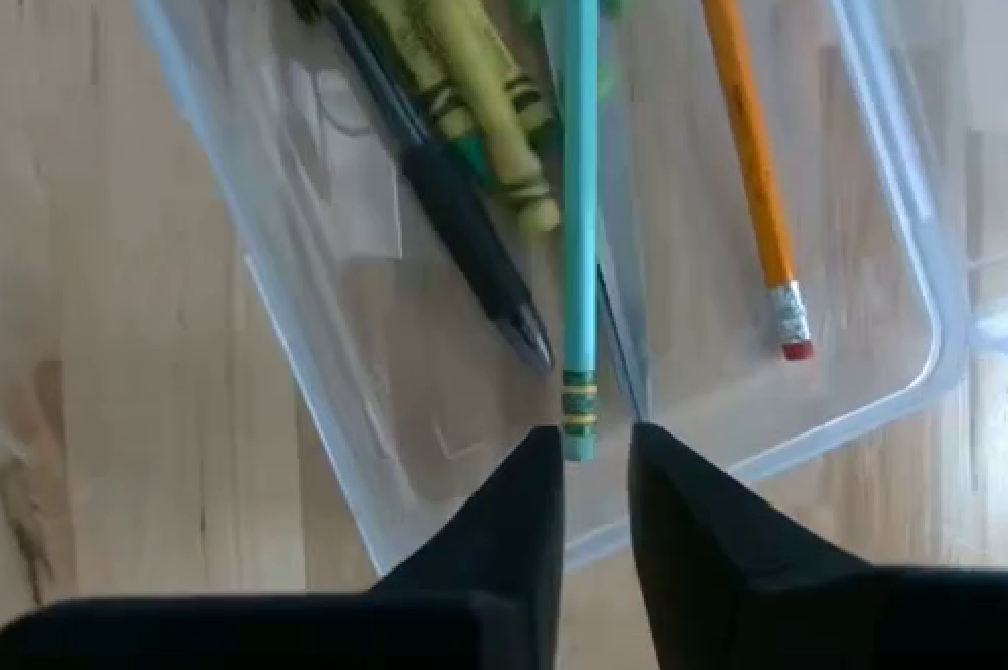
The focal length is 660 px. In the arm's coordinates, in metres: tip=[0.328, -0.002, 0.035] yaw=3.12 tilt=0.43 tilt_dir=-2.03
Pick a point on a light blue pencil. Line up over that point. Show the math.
Light blue pencil: at (582, 333)
Spot straight below the gripper: (535, 427)
Gap right in the image ~ 0.004 m
Gap up in the image ~ 0.021 m
Image right, in the arm's axes = (cos(yaw), sin(yaw)) = (cos(3.12), sin(3.12)) = (-1.000, 0.022)
Image up, in the arm's axes = (-sin(yaw), cos(yaw)) = (-0.022, -1.000)
Move = gap right * image right + gap up * image up = 0.004 * (-1.000, 0.022) + 0.021 * (-0.022, -1.000) = (-0.004, -0.021) m
New position = tip + move = (0.328, -0.002) + (-0.004, -0.021) = (0.324, -0.023) m
Distance to move = sqrt((-0.004)**2 + (-0.021)**2) = 0.021 m
Lined up before moving (within 0.02 m)? 0.021 >= 0.02, so no
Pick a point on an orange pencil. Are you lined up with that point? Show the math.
Orange pencil: at (726, 31)
Spot straight below the gripper: (535, 427)
Gap right in the image ~ 0.041 m
Gap up in the image ~ 0.091 m
Image right, in the arm's axes = (cos(yaw), sin(yaw)) = (cos(3.12), sin(3.12)) = (-1.000, 0.022)
Image up, in the arm's axes = (-sin(yaw), cos(yaw)) = (-0.022, -1.000)
Move = gap right * image right + gap up * image up = 0.041 * (-1.000, 0.022) + 0.091 * (-0.022, -1.000) = (-0.043, -0.090) m
New position = tip + move = (0.328, -0.002) + (-0.043, -0.090) = (0.285, -0.092) m
Distance to move = sqrt((-0.043)**2 + (-0.090)**2) = 0.100 m
Lined up (within 0.02 m)? 0.100 >= 0.02, so no
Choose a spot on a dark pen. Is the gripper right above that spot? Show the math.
Dark pen: at (431, 171)
Spot straight below the gripper: (535, 427)
Gap right in the image ~ -0.025 m
Gap up in the image ~ 0.055 m
Image right, in the arm's axes = (cos(yaw), sin(yaw)) = (cos(3.12), sin(3.12)) = (-1.000, 0.022)
Image up, in the arm's axes = (-sin(yaw), cos(yaw)) = (-0.022, -1.000)
Move = gap right * image right + gap up * image up = -0.025 * (-1.000, 0.022) + 0.055 * (-0.022, -1.000) = (0.024, -0.056) m
New position = tip + move = (0.328, -0.002) + (0.024, -0.056) = (0.352, -0.058) m
Distance to move = sqrt(0.024**2 + (-0.056)**2) = 0.061 m
Lined up (within 0.02 m)? 0.061 >= 0.02, so no
